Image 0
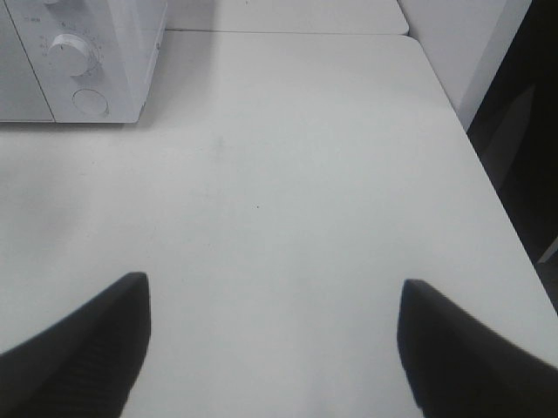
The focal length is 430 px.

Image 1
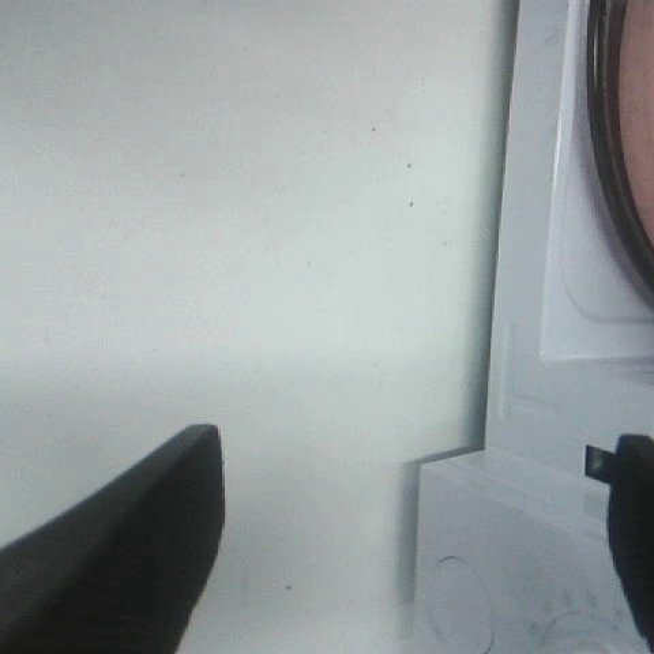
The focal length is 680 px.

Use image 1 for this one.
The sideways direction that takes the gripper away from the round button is left.
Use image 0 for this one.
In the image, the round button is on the left.
